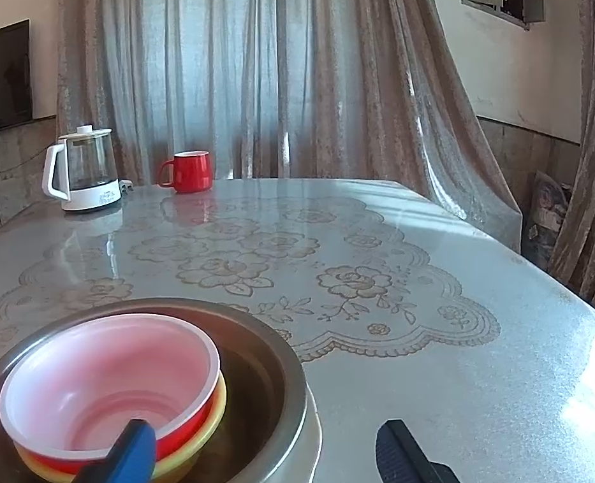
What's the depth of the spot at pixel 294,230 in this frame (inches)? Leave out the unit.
24.3
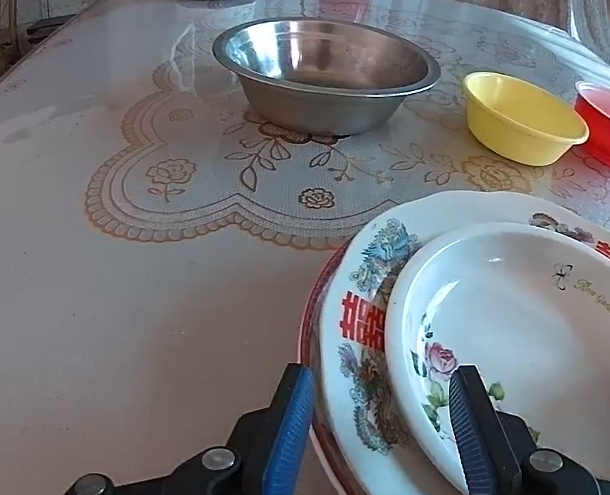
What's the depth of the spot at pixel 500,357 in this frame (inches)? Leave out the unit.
7.0
